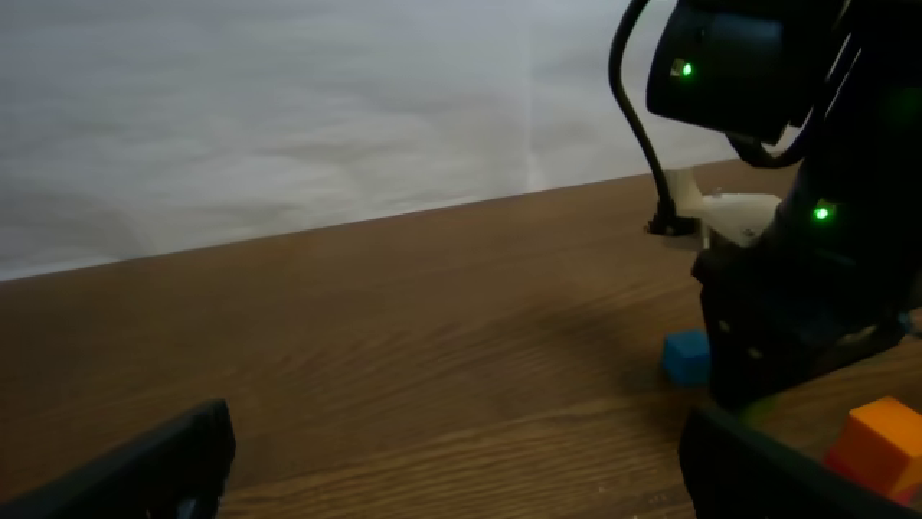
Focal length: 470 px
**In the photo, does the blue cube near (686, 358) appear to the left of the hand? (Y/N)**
N.

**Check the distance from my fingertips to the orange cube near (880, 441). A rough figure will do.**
10 inches.

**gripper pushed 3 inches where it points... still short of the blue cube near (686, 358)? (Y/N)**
Y.

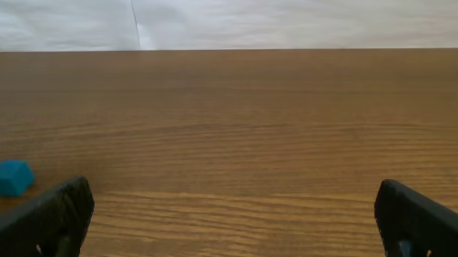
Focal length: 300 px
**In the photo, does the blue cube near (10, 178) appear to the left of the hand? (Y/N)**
Y.

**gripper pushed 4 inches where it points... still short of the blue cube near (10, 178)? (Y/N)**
Y.

